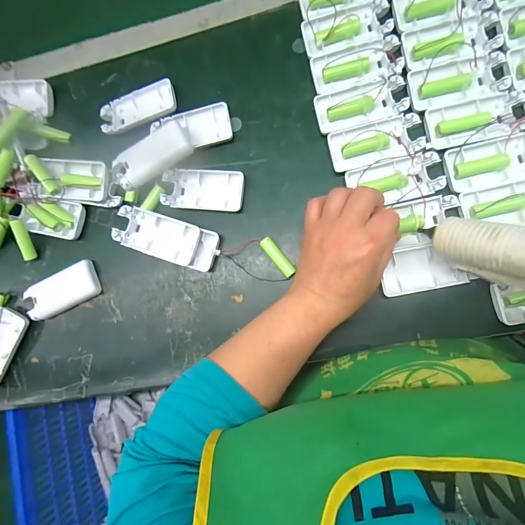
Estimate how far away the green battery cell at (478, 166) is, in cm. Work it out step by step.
Edges: (454, 172), (510, 159)
Real size ≈ 5.8 cm
Size in pixels = sqrt((510 - 454)^2 + (172 - 159)^2) = 57 px
Focal length ≈ 330 px
Distance from the camera = focal length * real size / size in pixels = 330 * 5.8 / 57 = 33.6 cm
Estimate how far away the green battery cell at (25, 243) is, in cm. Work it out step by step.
Edges: (15, 219), (32, 260)
Real size ≈ 5.3 cm
Size in pixels = sqrt((32 - 15)^2 + (260 - 219)^2) = 44 px
Distance from the camera = focal length * real size / size in pixels = 330 * 5.3 / 44 = 39.8 cm
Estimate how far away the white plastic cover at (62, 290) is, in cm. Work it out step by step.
Edges: (26, 312), (98, 276)
Real size ≈ 9.3 cm
Size in pixels = sqrt((98 - 26)^2 + (312 - 276)^2) = 80 px
Distance from the camera = focal length * real size / size in pixels = 330 * 9.3 / 80 = 38.4 cm
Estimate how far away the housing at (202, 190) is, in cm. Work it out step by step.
Edges: (161, 180), (244, 186)
Real size ≈ 9.4 cm
Size in pixels = sqrt((244 - 161)^2 + (186 - 180)^2) = 83 px
Distance from the camera = focal length * real size / size in pixels = 330 * 9.4 / 83 = 37.4 cm
